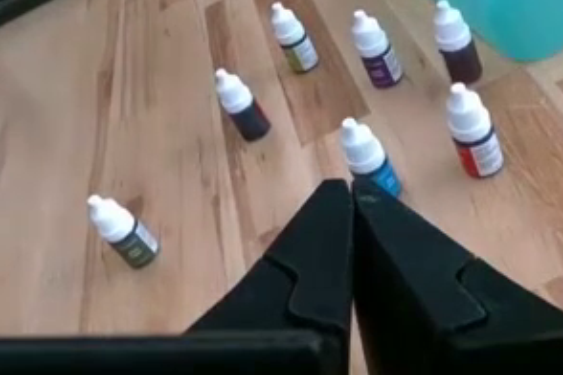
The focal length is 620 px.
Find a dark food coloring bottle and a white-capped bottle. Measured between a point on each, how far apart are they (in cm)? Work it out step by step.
Dark food coloring bottle: at (240, 106), depth ≈ 36.3 cm
White-capped bottle: at (295, 44), depth ≈ 39.8 cm
Gap in the image plane ≈ 5.0 cm
Depth gap = 39.8 - 36.3 = 3.5 cm
Distance = √(gap in the image plane² + depth gap²) = √(5.0² + 3.5²) = 6.1 cm
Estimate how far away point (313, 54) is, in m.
0.407
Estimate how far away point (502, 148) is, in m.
0.296
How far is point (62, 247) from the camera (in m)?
0.375
